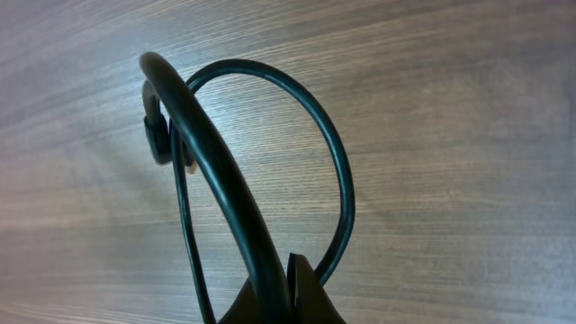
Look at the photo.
Question: Who's farther from the camera here, point (21,270) or point (385,132)?
Answer: point (21,270)

Question: I need to know: is point (436,232) nearer the camera than point (253,274) is?
Answer: no

Question: Depth reading at point (365,193) (cm)? Just the number.
Answer: 25

Question: what depth is point (85,304) at
(in cm) Just the number.
Answer: 40

Question: What's the z-distance of point (449,76) from the camera (cm)? Just the number.
Answer: 21

